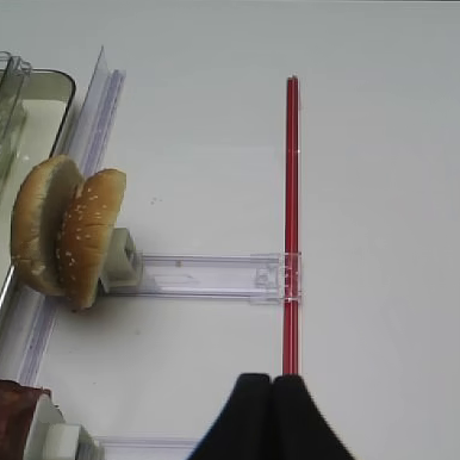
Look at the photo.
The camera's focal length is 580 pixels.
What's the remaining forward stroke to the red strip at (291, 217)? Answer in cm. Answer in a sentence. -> In the pointing direction, the distance still to close between the jaws and the red strip at (291, 217) is 32.6 cm.
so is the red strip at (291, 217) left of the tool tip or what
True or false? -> false
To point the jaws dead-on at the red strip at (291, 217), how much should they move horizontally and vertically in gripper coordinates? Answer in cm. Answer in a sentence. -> The in-plane displacement from the gripper axis to the red strip at (291, 217) amounts to 1.7 cm to the right and 5.9 cm down.
